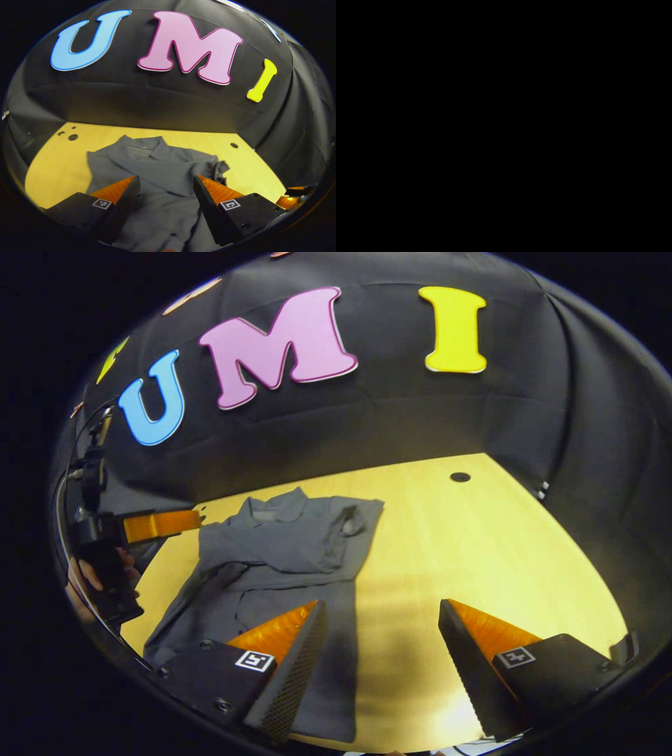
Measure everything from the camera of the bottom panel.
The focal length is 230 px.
Report the point-to-point distance between the table at pixel (491, 545) and the garment at pixel (281, 553). Use centimeters. Tell me briefly.
Just about 37.8 cm.
How far away from the viewer does the garment at pixel (281, 553) sit in centimeters? Tell me briefly.
Maybe 39.5 cm.
Does the spot at pixel (447, 477) lie farther from the camera than the table at pixel (491, 545)? True or false?
True.
What's the z-distance of the spot at pixel (415, 609) from the camera in centimeters? Tell me briefly.
Somewhere near 26.6 cm.
does the camera sit more than 40 cm from the spot at pixel (519, 609)
True or false?
False.
Camera-to-spot at pixel (436, 519) range in centimeters? Tell me briefly.
Around 41.9 cm.
Compute the depth of the spot at pixel (221, 492) in camera coordinates. Use centimeters. Tell me briefly.
Estimated at 77.0 cm.
How far is the spot at pixel (519, 609) away from the spot at pixel (436, 519) in centimeters? Tell me briefly.
Close to 26.0 cm.
